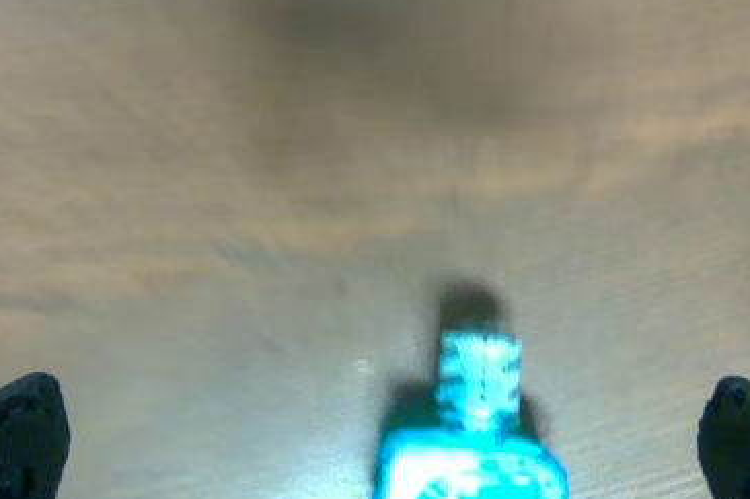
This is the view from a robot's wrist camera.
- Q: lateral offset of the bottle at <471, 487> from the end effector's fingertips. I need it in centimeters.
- 3.5 cm to the right
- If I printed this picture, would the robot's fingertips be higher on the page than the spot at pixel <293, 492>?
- yes
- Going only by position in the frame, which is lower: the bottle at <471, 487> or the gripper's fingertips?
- the bottle at <471, 487>
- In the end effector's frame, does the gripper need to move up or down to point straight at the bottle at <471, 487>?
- down
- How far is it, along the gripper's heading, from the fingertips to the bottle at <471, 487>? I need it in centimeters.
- 9.8 cm
